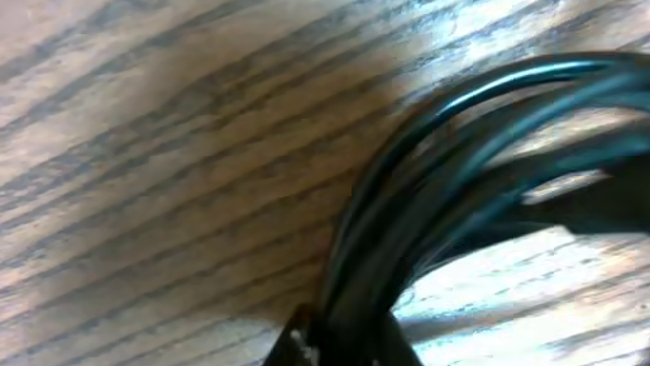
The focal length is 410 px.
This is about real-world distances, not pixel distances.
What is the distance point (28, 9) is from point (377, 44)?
2.65 inches

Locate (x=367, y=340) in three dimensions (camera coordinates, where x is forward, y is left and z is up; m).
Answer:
(0.092, -0.010, -0.035)

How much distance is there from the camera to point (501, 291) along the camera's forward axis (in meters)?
0.098

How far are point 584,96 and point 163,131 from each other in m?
0.088

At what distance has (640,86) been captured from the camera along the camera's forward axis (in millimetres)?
80

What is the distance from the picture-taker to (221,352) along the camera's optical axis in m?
0.103

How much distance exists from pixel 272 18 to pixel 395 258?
5.6 cm

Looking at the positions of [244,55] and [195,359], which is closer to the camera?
[244,55]

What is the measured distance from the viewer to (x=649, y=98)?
82mm

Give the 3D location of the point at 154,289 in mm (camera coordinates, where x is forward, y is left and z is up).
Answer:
(99, 39, -25)

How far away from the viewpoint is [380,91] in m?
0.085

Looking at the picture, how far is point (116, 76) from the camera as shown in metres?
0.085

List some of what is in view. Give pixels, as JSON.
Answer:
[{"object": "cables", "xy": [454, 118]}]

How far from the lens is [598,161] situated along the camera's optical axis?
0.284 feet

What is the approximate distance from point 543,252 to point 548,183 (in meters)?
0.018

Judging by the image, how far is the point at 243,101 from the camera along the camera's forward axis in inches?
3.39
